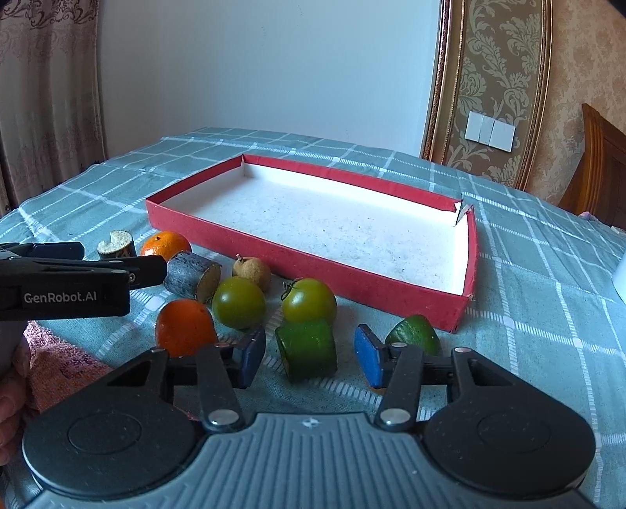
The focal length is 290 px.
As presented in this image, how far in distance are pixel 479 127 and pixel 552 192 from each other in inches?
17.71

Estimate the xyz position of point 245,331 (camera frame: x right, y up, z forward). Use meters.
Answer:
(-0.043, -0.047, 0.189)

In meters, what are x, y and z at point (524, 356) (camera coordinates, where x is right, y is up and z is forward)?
(0.169, -0.075, 0.177)

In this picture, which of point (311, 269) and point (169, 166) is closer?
point (311, 269)

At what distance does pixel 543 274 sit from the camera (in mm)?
274

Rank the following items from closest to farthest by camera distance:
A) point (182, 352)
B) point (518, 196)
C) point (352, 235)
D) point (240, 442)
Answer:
point (240, 442) → point (182, 352) → point (352, 235) → point (518, 196)

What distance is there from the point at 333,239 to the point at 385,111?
693 mm

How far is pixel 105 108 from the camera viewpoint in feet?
2.828

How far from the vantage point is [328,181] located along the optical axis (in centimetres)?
37.7

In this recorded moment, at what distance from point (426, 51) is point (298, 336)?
0.897m

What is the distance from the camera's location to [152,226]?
0.945 ft

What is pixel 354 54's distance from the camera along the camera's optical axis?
71.1 cm

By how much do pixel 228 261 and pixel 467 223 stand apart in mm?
257

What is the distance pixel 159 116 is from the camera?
896 millimetres

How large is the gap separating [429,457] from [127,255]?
243 mm

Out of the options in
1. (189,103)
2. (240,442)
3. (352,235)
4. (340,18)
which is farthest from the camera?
(189,103)

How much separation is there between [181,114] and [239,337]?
1.004 meters

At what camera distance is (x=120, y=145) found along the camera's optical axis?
0.961 metres

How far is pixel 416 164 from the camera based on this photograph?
56.5 cm

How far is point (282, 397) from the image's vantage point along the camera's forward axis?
151 millimetres

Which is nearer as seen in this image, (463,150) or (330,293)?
(330,293)

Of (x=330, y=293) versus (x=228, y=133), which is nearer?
(x=330, y=293)

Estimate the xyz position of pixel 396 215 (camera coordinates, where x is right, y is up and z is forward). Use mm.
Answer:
(105, 54, 340)
